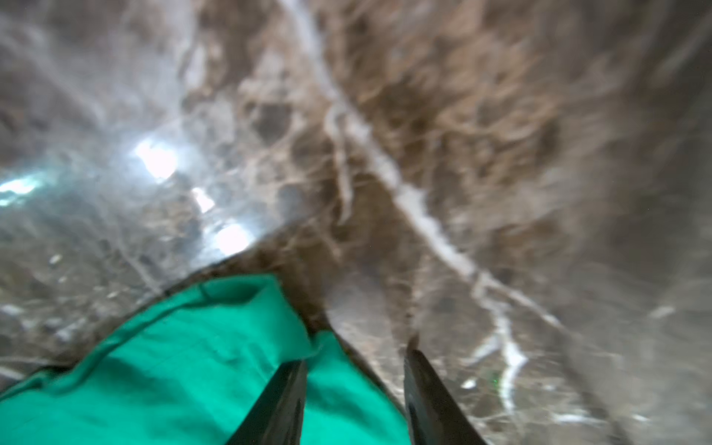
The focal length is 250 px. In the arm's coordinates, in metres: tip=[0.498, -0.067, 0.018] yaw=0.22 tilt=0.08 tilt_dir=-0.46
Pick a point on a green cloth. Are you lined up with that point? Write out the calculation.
Green cloth: at (169, 383)
Going straight down, the gripper lands at: (353, 362)
Offset right in the picture: about -0.071 m
Offset up in the picture: about -0.007 m
Picture right, in the arm's axes = (cos(yaw), sin(yaw)) = (cos(0.22), sin(0.22)) = (0.976, 0.218)
Picture up, in the arm's axes = (-sin(yaw), cos(yaw)) = (-0.218, 0.976)
Move = offset right * picture right + offset up * picture up = -0.071 * (0.976, 0.218) + (-0.007) * (-0.218, 0.976) = (-0.068, -0.022) m
Target = tip + move = (0.498, -0.067) + (-0.068, -0.022) = (0.430, -0.089) m
Length of the move = sqrt((-0.068)^2 + (-0.022)^2) = 0.071 m
Lined up (within 0.02 m)? 0.071 >= 0.02, so no
